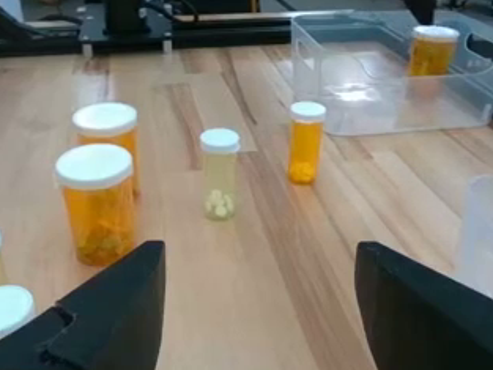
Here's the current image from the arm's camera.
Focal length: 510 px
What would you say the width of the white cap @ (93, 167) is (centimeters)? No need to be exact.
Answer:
5 cm
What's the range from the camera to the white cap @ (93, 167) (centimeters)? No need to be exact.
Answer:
30 cm
